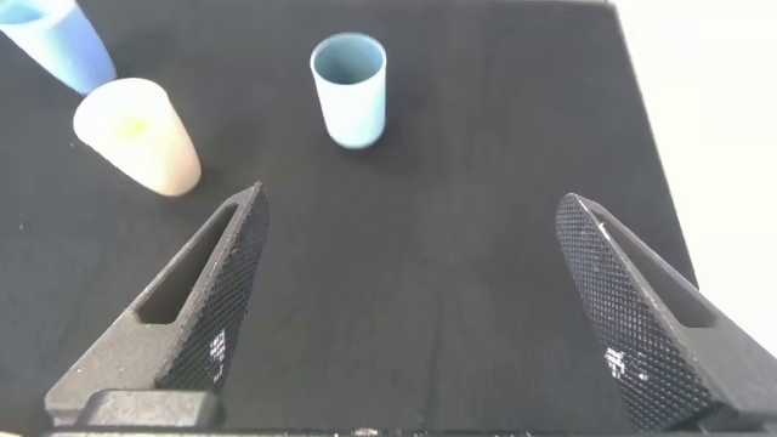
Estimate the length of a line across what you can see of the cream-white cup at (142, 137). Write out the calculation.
Actual span ≈ 8.1 cm
Edge pixels: (118, 168), (170, 102)
Span in the image = √((170 − 118)² + (168 − 102)²) = 84 px
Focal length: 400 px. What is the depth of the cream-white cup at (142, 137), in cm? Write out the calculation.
Distance from the camera = focal length × actual span / span in the image = 400 × 8.1 / 84 = 38.6 cm
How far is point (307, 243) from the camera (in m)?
0.395
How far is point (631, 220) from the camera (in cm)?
40.4
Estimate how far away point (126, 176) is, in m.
0.440
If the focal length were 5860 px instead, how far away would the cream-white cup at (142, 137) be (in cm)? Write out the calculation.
Distance from the camera = focal length × actual span / span in the image = 5860 × 8.1 / 84 = 565.1 cm
